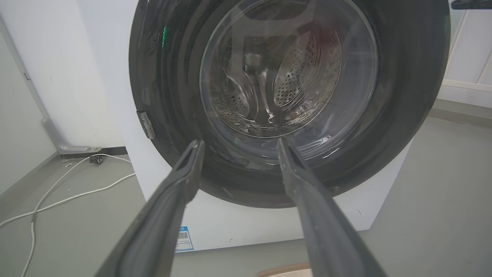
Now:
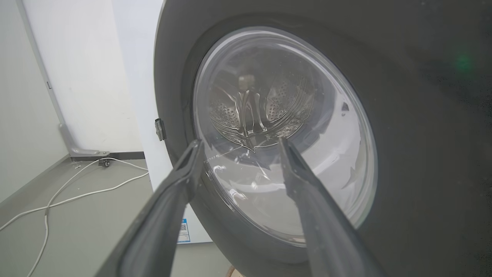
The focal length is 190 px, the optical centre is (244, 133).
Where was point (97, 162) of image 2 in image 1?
[88, 159]
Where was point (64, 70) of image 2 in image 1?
[41, 57]
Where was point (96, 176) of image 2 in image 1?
[88, 174]
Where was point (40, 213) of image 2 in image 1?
[27, 219]
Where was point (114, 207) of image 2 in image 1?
[108, 209]
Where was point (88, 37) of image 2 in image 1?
[64, 16]
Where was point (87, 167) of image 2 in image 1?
[78, 165]
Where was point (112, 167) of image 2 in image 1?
[105, 164]
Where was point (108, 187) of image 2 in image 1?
[101, 187]
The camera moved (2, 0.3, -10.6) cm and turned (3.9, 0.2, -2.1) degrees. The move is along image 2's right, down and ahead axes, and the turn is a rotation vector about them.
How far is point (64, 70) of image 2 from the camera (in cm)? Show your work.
Same point in image 1: (41, 57)
Lens distortion: too large to triangulate
Depth by eye ≈ 88.5 cm
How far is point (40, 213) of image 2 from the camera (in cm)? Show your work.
Same point in image 1: (27, 219)
Lens distortion: too large to triangulate
Depth by eye ≈ 74.0 cm
